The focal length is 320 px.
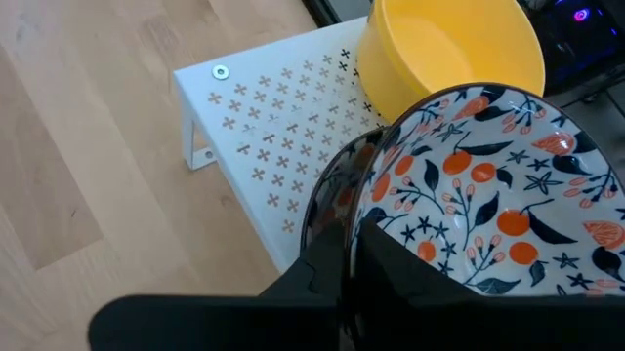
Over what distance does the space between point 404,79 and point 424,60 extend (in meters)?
0.074

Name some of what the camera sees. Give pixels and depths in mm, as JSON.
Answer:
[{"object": "patterned bowl", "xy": [498, 204], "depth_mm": 143}, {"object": "white rack", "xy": [283, 127], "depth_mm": 181}, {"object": "yellow bowl", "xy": [449, 49], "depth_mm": 235}]

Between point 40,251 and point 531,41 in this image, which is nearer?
point 531,41

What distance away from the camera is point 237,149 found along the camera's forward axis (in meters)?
0.168

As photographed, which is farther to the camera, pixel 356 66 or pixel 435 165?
pixel 356 66

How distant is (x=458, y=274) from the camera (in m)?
0.138

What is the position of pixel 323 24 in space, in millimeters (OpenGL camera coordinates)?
(11, 186, -383)

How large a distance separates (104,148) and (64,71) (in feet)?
0.261

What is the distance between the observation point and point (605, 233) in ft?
0.411

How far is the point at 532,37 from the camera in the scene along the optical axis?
0.204 m

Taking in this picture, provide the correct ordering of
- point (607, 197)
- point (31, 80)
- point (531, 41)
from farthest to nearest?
point (31, 80) → point (531, 41) → point (607, 197)

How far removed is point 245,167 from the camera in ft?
0.548

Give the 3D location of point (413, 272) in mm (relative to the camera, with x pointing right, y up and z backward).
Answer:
(21, -20, -68)

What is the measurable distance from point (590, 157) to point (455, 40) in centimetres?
14.4

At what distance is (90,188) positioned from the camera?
25.7cm

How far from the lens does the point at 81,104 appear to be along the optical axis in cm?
27.2

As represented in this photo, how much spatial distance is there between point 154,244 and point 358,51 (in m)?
0.222

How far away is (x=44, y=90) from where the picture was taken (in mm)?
265
